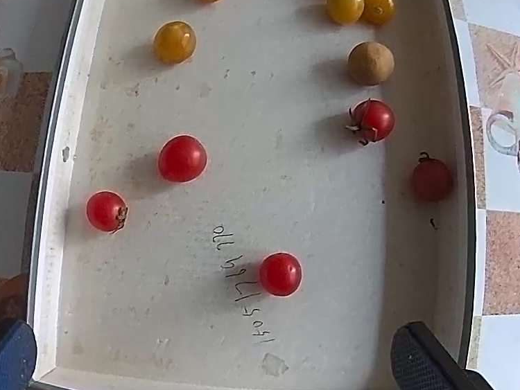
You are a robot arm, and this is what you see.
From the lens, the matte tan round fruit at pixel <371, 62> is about 8.1 in away.
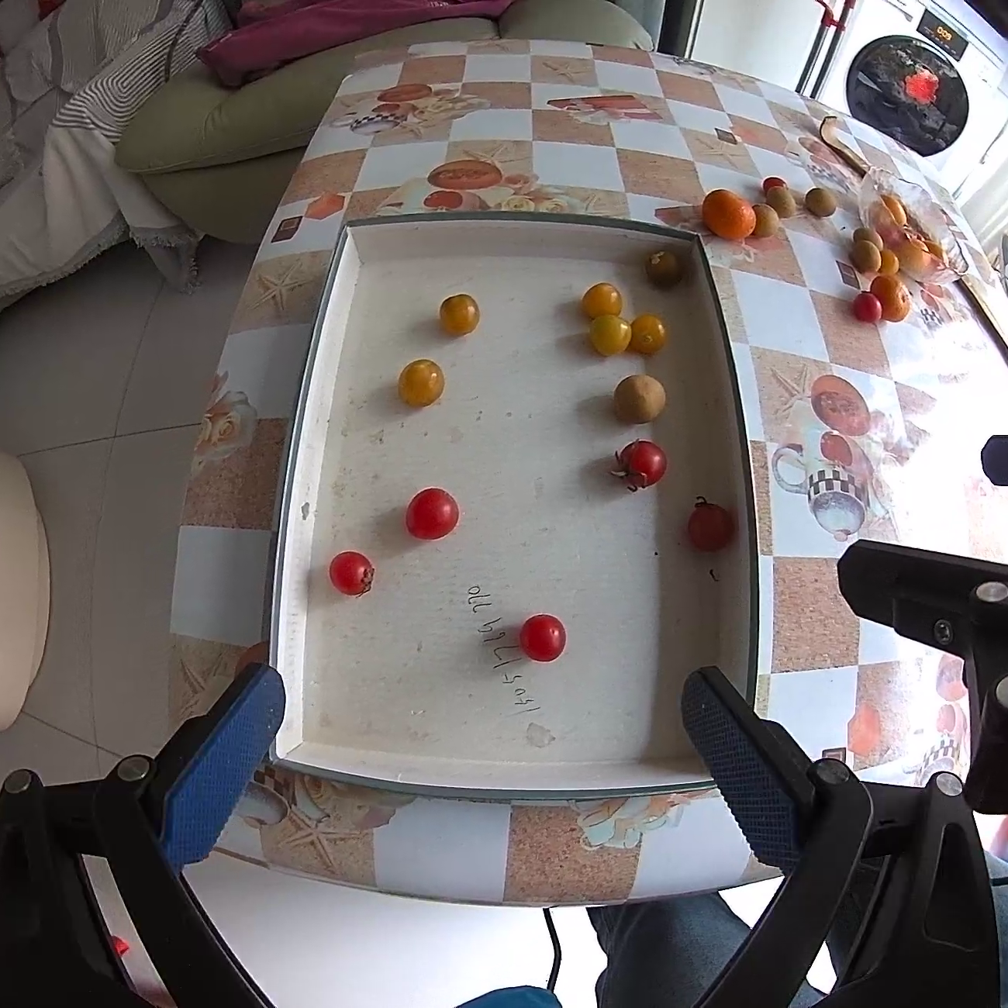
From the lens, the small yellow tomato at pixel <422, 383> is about 8.8 in away.
